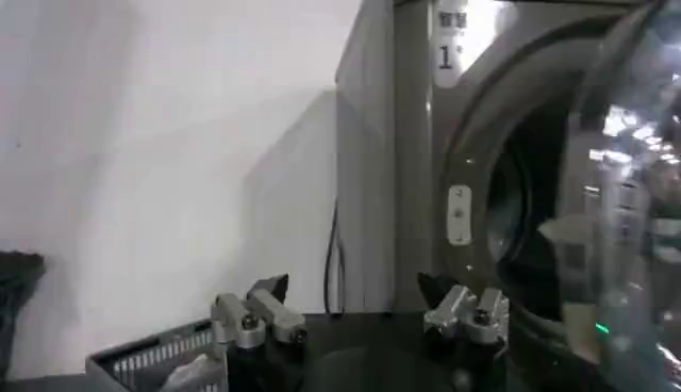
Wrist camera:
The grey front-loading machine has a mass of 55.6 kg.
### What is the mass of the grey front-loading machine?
The grey front-loading machine has a mass of 55.6 kg.

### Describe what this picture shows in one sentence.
A robot gripper's metal fingers are seen in front of a grey front-loading machine with its round door open, beside a white wall and a slotted basket.

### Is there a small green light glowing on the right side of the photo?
Yes, there is.

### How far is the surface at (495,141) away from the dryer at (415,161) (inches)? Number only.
5.1

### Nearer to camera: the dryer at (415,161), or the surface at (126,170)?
dryer at (415,161)

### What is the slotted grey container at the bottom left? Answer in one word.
Basket

